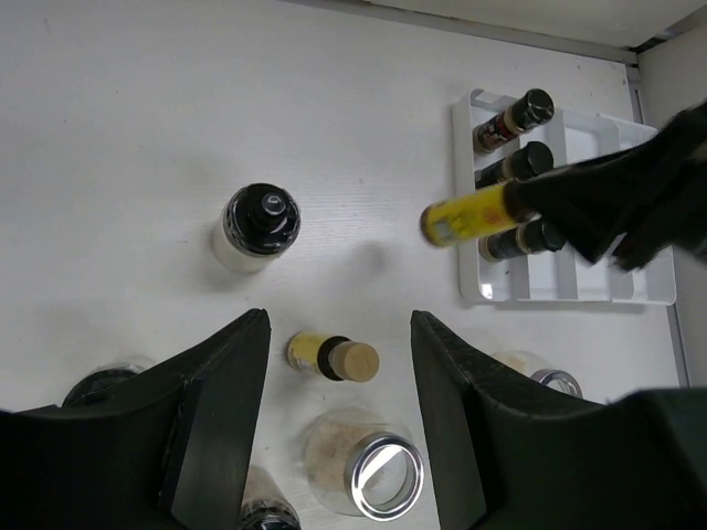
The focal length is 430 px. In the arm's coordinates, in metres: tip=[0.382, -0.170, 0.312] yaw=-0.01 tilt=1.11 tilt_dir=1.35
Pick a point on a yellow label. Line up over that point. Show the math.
Yellow label: pixel (472, 215)
Going straight down, the gripper lands at: (234, 337)
Offset right in the image ≈ 0.154 m
Offset up in the image ≈ 0.090 m
Image right, in the arm's axes = (cos(yaw), sin(yaw)) = (cos(-0.01), sin(-0.01)) = (1.000, -0.010)
Image up, in the arm's axes = (-sin(yaw), cos(yaw)) = (0.010, 1.000)
Move = offset right × image right + offset up × image up = 0.154 × (1.000, -0.010) + 0.090 × (0.010, 1.000) = (0.155, 0.088) m
Target = tip + move = (0.382, -0.170) + (0.155, 0.088) = (0.537, -0.082) m
Distance to move = √(0.155² + 0.088²) = 0.178 m
Lined up before moving (within 0.02 m)? 0.178 ≥ 0.02, so no
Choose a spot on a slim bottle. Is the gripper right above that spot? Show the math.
Slim bottle: pixel (335, 358)
Going straight down, the gripper lands at: (234, 337)
Offset right in the image ≈ 0.057 m
Offset up in the image ≈ -0.018 m
Image right, in the arm's axes = (cos(yaw), sin(yaw)) = (cos(-0.01), sin(-0.01)) = (1.000, -0.010)
Image up, in the arm's axes = (-sin(yaw), cos(yaw)) = (0.010, 1.000)
Move = offset right × image right + offset up × image up = 0.057 × (1.000, -0.010) + (-0.018) × (0.010, 1.000) = (0.057, -0.019) m
Target = tip + move = (0.382, -0.170) + (0.057, -0.019) = (0.439, -0.189) m
Distance to move = √(0.057² + (-0.019)²) = 0.060 m
Lined up (within 0.02 m)? 0.060 ≥ 0.02, so no
